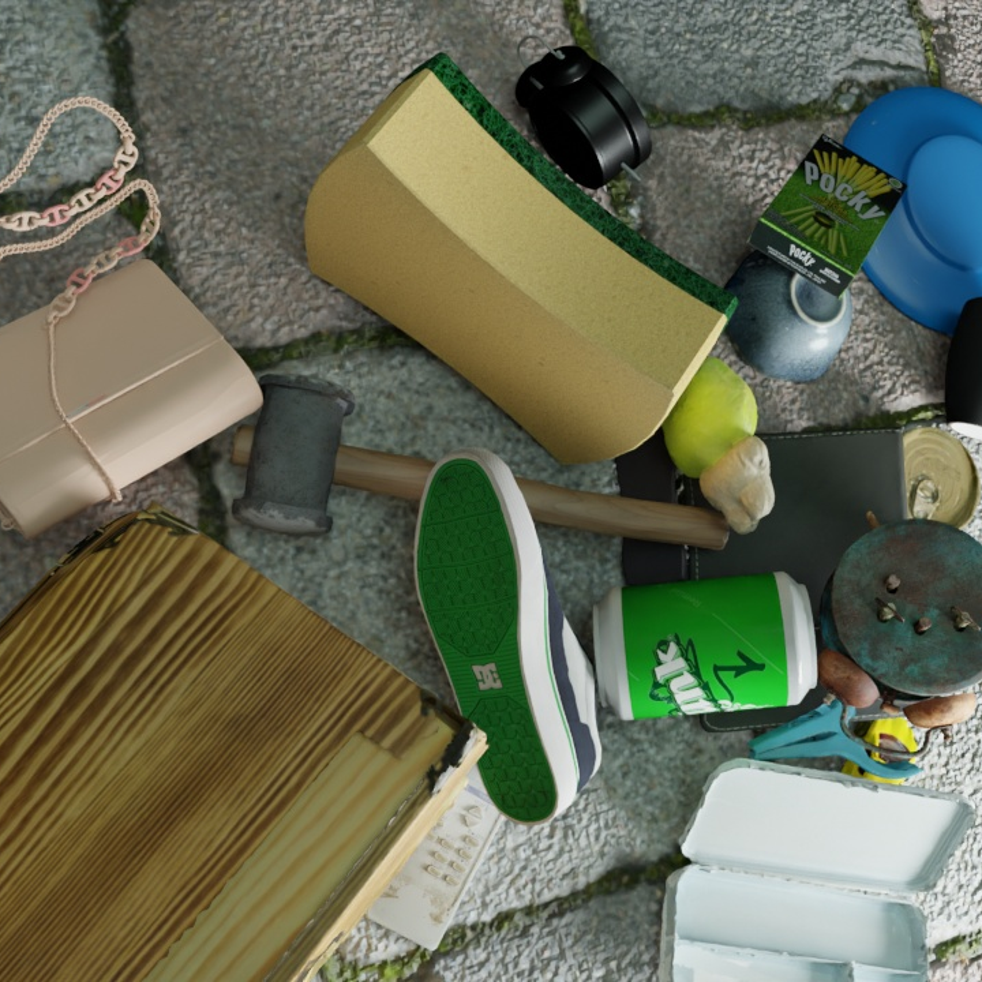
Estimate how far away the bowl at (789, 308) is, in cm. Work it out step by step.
Opposite edges: (726, 285), (846, 339)
Real size ≈ 10.0 cm
Size in pixels = sqrt((846 - 726)^2 + (339 - 285)^2) = 132 px
Focal length ≈ 1250 px
Distance from the camera = focal length * real size / size in pixels = 1250 * 10.0 / 132 = 94.7 cm
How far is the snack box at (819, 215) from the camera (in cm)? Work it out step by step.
Opposite edges: (862, 158), (795, 271)
Real size ≈ 10.0 cm
Size in pixels = sqrt((862 - 795)^2 + (271 - 158)^2) = 131 px
Distance from the camera = focal length * real size / size in pixels = 1250 * 10.0 / 131 = 95.4 cm
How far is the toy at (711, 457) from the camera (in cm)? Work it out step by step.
Opposite edges: (678, 399), (773, 506)
Real size ≈ 9.5 cm
Size in pixels = sqrt((773 - 678)^2 + (506 - 399)^2) = 143 px
Distance from the camera = focal length * real size / size in pixels = 1250 * 9.5 / 143 = 83.0 cm
